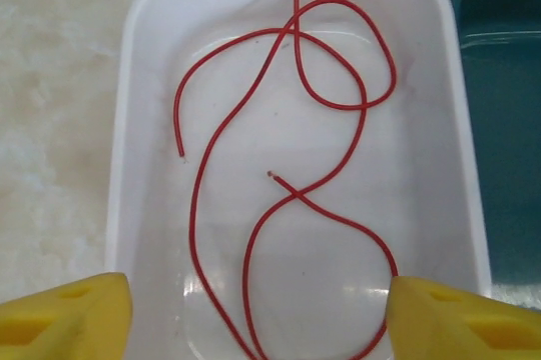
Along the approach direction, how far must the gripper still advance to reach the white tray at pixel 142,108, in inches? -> 5.1 inches.
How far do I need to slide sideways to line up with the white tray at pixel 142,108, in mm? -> 62 millimeters left.
